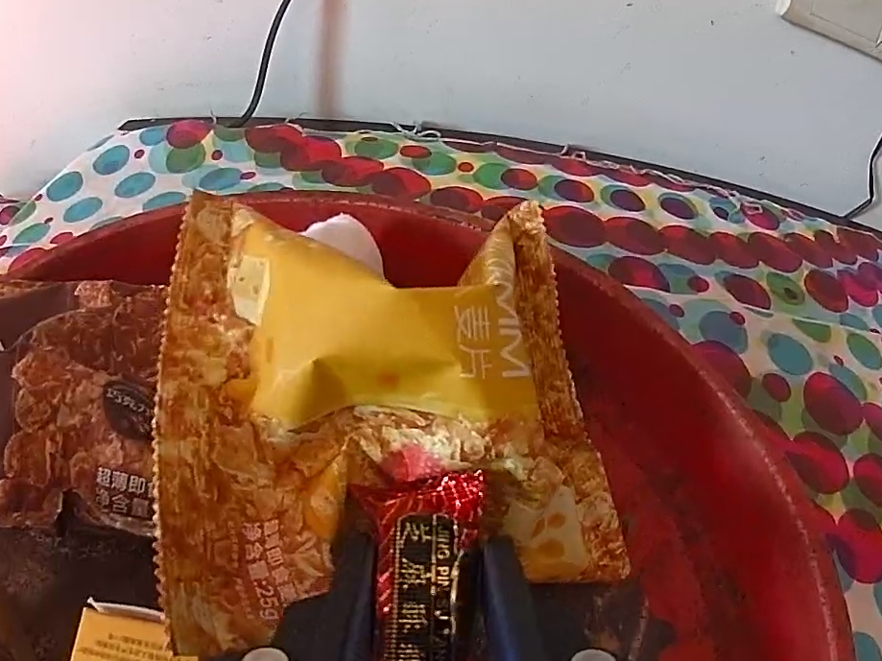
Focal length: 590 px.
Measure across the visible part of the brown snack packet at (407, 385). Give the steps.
Actual size ≈ 10.3 cm
Opposite edges: (155, 432), (565, 357)
Size in the image = √((565 - 155)² + (432 - 357)²) = 417 px
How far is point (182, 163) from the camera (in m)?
0.302
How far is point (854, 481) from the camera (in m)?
0.193
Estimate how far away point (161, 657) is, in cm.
10.1
